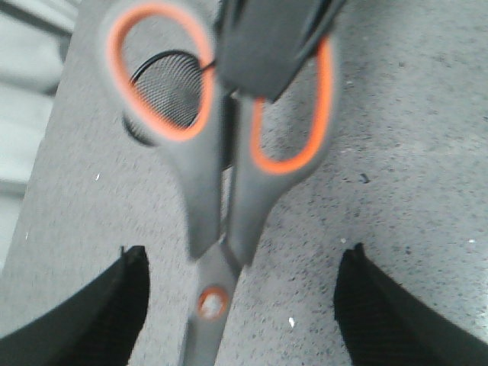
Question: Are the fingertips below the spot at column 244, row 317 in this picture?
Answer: no

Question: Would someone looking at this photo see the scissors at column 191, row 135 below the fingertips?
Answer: no

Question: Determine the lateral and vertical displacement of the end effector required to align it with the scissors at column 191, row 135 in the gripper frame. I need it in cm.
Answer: left: 1.7 cm, up: 3.8 cm

